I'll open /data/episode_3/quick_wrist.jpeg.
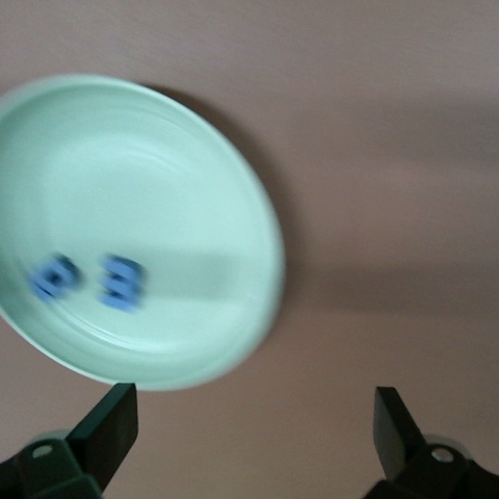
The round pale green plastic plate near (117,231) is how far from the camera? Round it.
0.26 m
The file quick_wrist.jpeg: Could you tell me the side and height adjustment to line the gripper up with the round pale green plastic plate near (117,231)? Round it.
left by 0.10 m and up by 0.07 m
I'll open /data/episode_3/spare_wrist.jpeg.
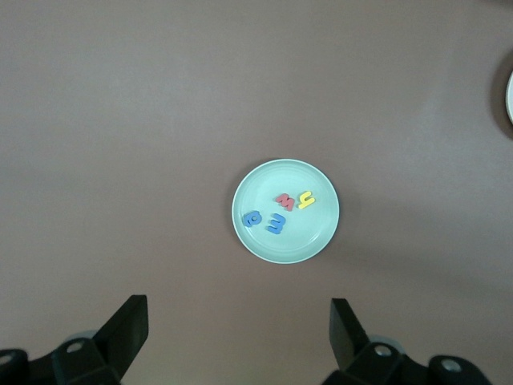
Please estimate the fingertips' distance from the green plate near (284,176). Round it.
0.44 m
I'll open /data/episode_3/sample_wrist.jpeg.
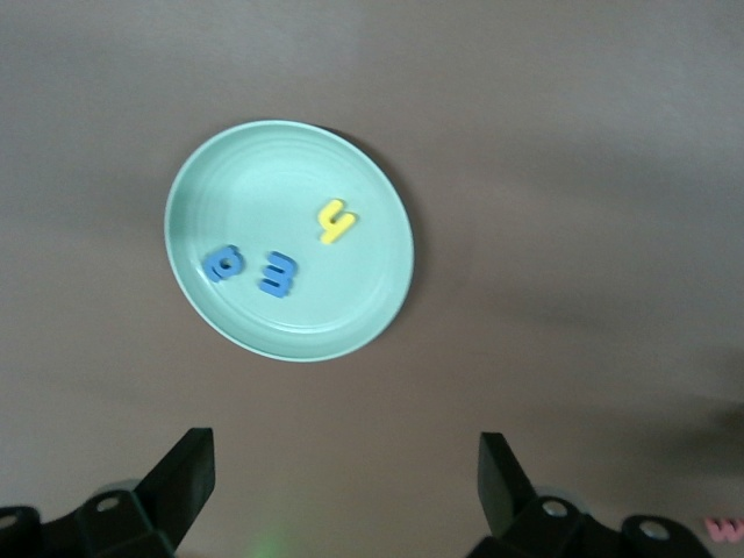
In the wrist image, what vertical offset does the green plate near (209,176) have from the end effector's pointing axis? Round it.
up by 0.13 m
